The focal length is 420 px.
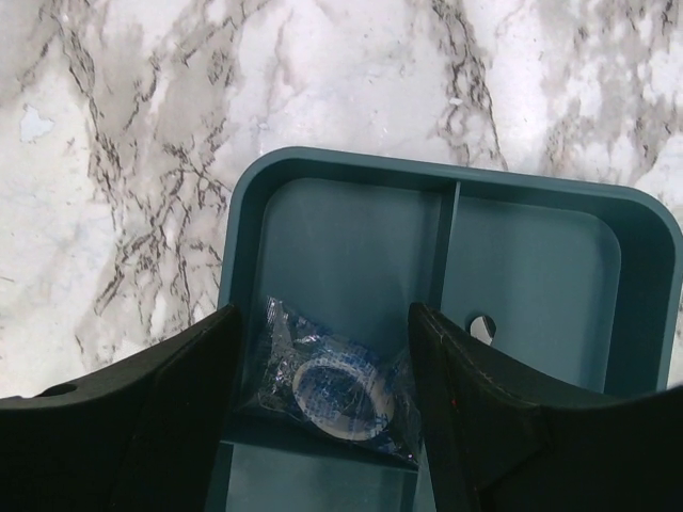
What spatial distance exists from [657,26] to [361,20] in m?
0.120

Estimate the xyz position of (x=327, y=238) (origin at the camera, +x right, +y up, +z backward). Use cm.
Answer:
(-0.8, 1.0, -17.2)

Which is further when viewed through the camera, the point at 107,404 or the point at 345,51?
the point at 345,51

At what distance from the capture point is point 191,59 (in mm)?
177

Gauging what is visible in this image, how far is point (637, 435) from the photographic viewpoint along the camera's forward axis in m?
0.040

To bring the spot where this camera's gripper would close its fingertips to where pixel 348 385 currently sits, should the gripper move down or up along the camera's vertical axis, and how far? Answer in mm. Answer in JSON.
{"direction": "down", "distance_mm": 26}

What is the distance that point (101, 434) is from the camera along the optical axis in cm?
6.2

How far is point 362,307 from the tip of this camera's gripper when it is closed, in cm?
2.7

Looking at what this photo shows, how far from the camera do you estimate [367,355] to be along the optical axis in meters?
0.160

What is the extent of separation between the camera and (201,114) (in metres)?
0.177

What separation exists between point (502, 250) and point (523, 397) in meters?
0.111

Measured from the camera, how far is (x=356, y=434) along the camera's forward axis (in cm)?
15.1

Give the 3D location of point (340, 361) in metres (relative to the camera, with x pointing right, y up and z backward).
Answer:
(-0.002, -0.037, -0.154)

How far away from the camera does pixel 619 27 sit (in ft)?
0.552

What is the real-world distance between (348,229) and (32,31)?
0.163m

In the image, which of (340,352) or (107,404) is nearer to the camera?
(107,404)

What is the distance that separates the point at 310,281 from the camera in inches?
6.80

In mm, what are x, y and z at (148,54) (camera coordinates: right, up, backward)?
(-84, 89, -178)

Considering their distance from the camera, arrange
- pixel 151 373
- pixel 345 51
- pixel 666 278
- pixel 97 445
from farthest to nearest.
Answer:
pixel 345 51, pixel 666 278, pixel 151 373, pixel 97 445

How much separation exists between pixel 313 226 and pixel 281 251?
0.66 inches

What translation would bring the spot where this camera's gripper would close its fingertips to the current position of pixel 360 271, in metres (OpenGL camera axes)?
(0.013, 0.014, -0.023)

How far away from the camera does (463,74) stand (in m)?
0.171

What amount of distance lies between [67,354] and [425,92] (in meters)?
0.189

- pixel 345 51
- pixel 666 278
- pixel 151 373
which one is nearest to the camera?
pixel 151 373

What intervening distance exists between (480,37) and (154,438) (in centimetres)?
18.1

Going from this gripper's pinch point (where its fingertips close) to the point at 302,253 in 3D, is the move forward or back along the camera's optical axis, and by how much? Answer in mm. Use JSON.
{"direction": "forward", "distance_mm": 24}
